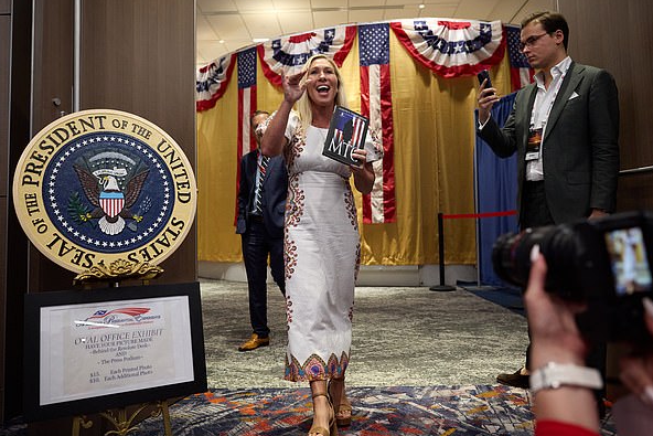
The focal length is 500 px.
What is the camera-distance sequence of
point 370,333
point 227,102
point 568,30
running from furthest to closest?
point 227,102, point 370,333, point 568,30

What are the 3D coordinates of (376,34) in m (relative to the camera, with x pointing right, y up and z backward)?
(0.59, 2.15, -5.94)

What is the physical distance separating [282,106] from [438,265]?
4642 mm

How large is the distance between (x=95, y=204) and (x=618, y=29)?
6.16ft

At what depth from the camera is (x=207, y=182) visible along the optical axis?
723cm

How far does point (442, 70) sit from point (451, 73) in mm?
109

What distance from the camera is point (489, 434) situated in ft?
5.33

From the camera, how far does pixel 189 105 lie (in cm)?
219

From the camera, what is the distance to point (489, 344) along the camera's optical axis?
2938 millimetres

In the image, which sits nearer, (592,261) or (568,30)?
(592,261)

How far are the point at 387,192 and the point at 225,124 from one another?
261 cm

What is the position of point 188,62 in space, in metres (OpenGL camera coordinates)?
(-0.60, 0.67, -2.18)

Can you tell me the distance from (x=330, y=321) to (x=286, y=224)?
361 mm

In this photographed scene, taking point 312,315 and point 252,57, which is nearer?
point 312,315

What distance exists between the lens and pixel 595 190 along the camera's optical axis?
170 cm

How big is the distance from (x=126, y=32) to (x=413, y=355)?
6.72 feet

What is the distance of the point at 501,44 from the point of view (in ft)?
18.9

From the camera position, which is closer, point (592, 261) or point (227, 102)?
point (592, 261)

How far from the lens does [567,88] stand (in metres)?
1.79

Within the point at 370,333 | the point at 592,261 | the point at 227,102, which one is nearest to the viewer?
the point at 592,261

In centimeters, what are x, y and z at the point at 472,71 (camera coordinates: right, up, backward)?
(169, 170, -583)

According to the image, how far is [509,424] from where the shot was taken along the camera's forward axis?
1701mm

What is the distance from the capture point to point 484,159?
5694 millimetres
